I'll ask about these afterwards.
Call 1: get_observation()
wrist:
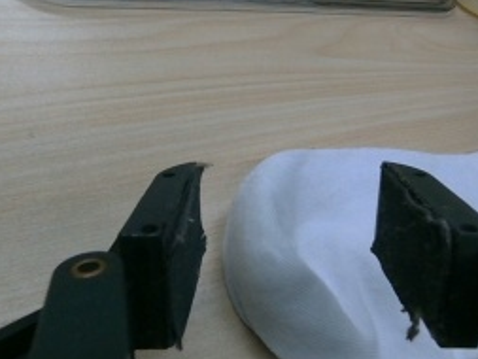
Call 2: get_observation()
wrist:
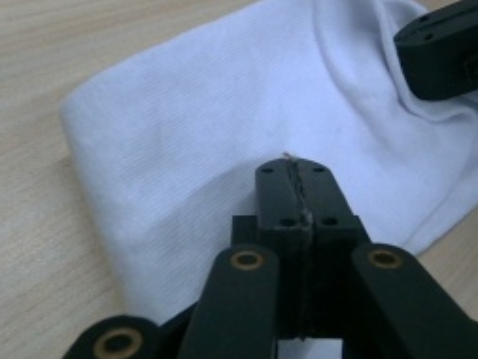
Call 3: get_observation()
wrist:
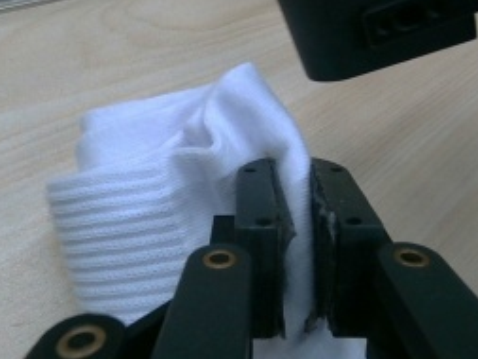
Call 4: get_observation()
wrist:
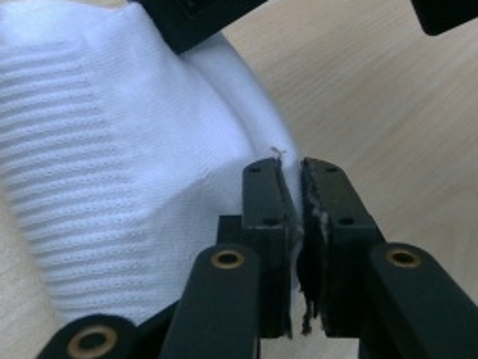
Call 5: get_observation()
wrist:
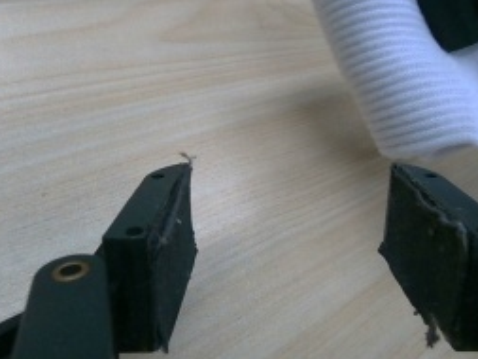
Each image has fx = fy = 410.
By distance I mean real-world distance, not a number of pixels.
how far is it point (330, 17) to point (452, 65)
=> 0.04 m
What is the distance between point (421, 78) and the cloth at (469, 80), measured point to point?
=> 0.02 m
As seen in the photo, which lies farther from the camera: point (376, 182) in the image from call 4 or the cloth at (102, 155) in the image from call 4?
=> point (376, 182) in the image from call 4
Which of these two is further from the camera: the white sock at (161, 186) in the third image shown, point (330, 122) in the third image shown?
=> point (330, 122) in the third image shown
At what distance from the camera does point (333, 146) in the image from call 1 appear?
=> 0.18 m
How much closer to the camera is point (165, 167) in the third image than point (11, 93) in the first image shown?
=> 0.06 m
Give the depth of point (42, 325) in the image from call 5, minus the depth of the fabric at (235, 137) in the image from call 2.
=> -0.04 m
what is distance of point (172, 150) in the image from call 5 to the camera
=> 0.15 m
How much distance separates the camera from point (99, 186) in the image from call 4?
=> 0.08 m
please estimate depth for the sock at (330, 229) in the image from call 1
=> 0.14 m
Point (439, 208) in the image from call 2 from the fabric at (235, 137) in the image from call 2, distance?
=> 0.07 m
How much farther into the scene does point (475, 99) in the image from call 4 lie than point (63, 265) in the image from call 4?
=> 0.13 m
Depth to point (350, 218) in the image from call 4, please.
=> 0.08 m
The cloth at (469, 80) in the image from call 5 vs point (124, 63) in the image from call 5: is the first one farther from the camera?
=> no
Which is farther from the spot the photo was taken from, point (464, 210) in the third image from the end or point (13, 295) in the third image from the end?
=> point (464, 210) in the third image from the end
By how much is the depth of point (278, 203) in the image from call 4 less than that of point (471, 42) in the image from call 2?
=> 0.04 m
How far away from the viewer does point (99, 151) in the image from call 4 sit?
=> 0.08 m
